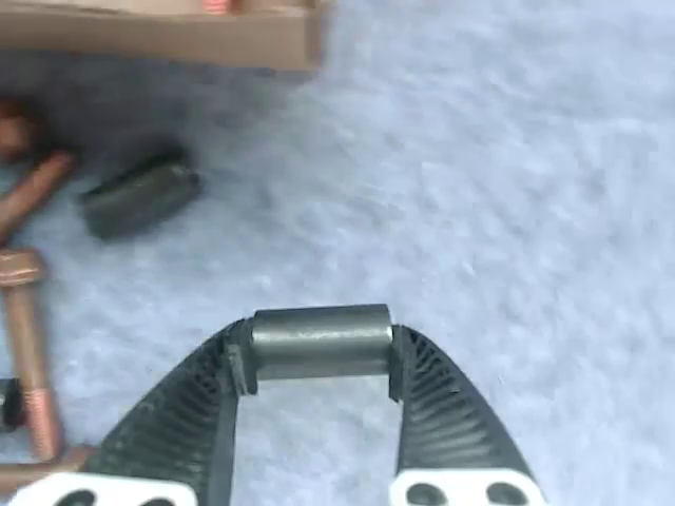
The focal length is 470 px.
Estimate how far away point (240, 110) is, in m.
0.154
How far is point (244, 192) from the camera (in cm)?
15.8
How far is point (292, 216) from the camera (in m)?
0.159
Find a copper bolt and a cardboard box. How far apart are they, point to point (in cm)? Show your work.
Copper bolt: pixel (22, 268), depth ≈ 14.9 cm
Cardboard box: pixel (264, 36), depth ≈ 10.9 cm
Offset in the image plane ≈ 9.9 cm
Depth offset = 14.9 - 10.9 = 4.0 cm
Distance = √(offset in the image plane² + depth offset²) = √(9.9² + 4.0²) = 10.7 cm
